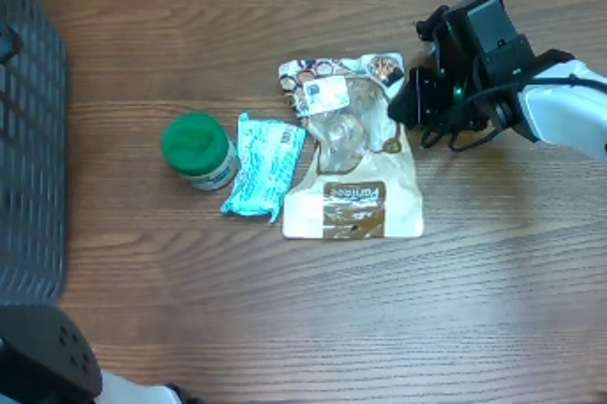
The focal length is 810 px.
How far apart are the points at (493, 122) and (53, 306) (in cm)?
41.1
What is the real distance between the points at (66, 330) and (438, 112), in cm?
46.6
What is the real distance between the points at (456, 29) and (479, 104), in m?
0.08
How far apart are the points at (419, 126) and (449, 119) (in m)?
0.04
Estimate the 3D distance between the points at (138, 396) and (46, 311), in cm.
18.6
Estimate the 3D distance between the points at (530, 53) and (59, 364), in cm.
49.6
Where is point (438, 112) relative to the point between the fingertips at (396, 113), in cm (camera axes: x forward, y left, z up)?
-9.2, -4.8, 0.2
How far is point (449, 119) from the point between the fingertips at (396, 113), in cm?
11.1
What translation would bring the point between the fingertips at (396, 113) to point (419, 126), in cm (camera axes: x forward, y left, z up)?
-10.8, -2.7, -1.3
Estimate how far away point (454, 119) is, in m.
0.86
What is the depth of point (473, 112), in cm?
83.1
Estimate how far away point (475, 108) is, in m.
0.83
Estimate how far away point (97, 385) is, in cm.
48.0
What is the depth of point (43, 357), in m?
0.43
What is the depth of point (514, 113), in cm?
72.8
